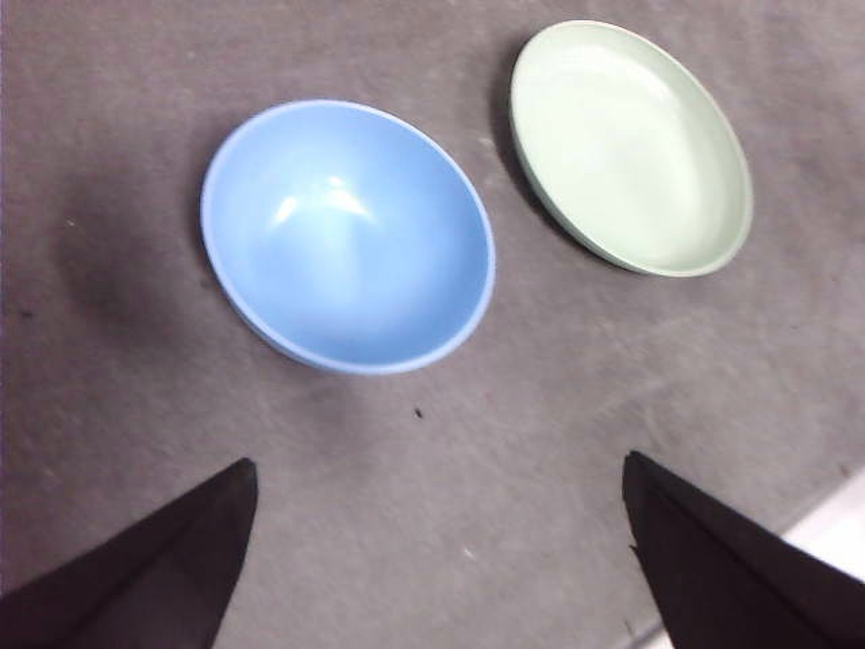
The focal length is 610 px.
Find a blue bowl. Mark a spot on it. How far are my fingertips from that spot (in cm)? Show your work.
Where the fingertips would meet: pixel (447, 472), depth ≈ 12.3 cm
Blue bowl: pixel (349, 237), depth ≈ 33.0 cm
Ahead = object depth - fingertip depth = 33.0 - 12.3 = 20.7 cm
Right of the fingertips ≈ -5.1 cm
Down from the fingertips ≈ -7.7 cm
Straight-line distance = √(ahead² + right² + down²) = √(20.7² + (-5.1)² + (-7.7)²) = 22.7 cm
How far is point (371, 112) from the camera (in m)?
0.307
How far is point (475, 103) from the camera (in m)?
0.412
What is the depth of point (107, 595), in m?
0.077
